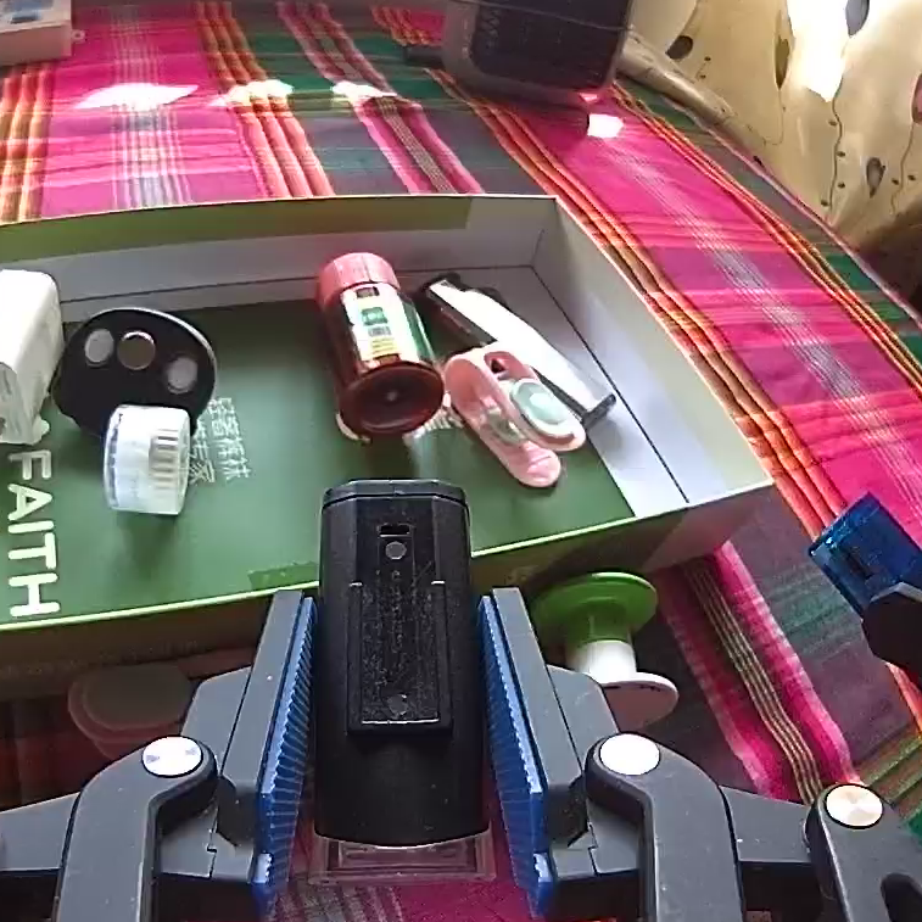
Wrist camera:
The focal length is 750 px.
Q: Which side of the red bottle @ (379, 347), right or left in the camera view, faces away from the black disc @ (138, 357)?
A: right
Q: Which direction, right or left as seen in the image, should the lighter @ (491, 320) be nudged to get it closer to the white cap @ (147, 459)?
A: left
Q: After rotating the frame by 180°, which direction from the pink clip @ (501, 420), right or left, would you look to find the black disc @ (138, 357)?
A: right
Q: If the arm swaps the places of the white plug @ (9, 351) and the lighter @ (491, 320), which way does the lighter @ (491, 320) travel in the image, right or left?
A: left
